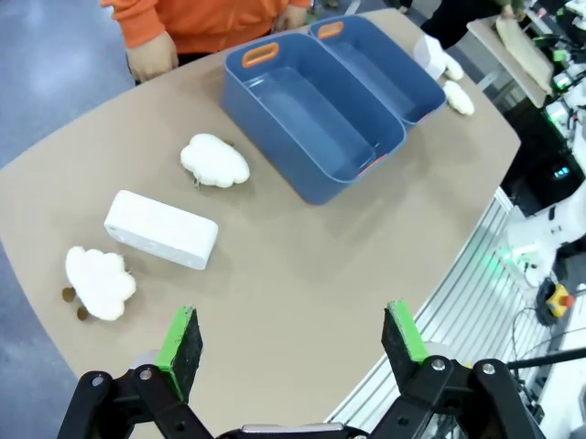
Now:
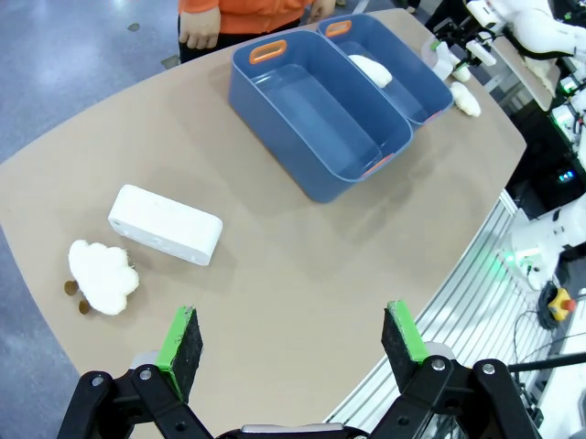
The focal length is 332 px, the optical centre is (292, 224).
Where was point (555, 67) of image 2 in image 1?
[548, 63]
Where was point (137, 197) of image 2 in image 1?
[133, 202]
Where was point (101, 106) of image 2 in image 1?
[95, 112]
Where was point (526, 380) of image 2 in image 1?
[525, 377]
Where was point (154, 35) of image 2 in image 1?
hidden
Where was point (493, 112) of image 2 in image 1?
[487, 110]
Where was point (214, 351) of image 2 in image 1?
[213, 355]
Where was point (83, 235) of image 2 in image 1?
[80, 242]
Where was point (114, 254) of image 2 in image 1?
[111, 260]
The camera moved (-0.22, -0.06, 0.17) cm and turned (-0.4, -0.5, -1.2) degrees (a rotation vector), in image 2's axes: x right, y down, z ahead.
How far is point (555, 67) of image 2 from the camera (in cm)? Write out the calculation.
In image 1: (548, 63)
Lens distortion: too large to triangulate
Estimated depth ≈ 185.3 cm
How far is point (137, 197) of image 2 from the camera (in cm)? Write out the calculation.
In image 1: (133, 202)
Lens distortion: too large to triangulate
Estimated depth ≈ 36.2 cm
